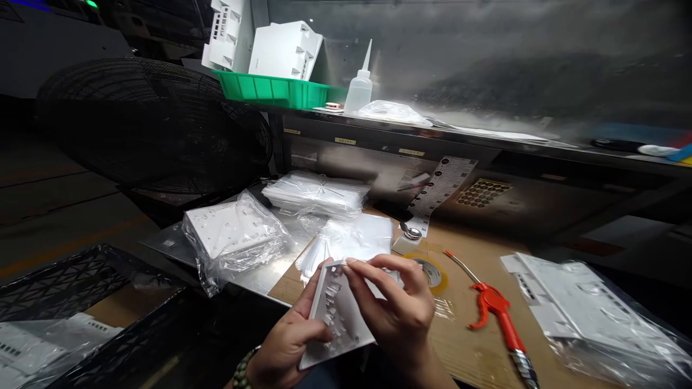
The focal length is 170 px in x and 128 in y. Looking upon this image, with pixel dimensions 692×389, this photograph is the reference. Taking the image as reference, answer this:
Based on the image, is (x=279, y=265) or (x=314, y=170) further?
(x=314, y=170)

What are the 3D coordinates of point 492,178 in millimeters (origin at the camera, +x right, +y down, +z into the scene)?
(493, -78, 559)

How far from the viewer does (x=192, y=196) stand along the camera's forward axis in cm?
100.3

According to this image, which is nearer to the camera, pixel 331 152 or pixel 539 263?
pixel 539 263

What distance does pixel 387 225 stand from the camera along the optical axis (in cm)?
57.8

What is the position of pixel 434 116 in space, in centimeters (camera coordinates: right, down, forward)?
(24.9, -28.7, 46.1)

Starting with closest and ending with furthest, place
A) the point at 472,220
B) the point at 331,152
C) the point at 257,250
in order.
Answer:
the point at 257,250
the point at 472,220
the point at 331,152

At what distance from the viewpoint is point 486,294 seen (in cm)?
39.0

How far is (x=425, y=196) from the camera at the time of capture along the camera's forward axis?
0.620m

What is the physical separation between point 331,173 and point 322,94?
0.342m

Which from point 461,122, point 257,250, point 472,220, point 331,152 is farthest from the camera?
point 331,152

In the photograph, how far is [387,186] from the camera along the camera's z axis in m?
0.664

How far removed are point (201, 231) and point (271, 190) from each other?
232mm

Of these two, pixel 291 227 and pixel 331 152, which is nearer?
pixel 291 227

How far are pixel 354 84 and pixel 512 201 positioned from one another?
0.679 m

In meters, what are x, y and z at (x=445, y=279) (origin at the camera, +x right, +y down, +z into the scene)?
(0.233, 0.254, 0.388)

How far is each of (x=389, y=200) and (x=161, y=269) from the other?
77.4 centimetres

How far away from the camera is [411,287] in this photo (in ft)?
0.543

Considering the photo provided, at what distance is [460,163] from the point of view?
50.8 cm

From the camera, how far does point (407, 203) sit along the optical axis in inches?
26.20

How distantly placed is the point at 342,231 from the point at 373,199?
0.248m

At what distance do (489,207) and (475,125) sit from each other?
36.9 cm

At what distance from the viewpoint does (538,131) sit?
1.332 ft
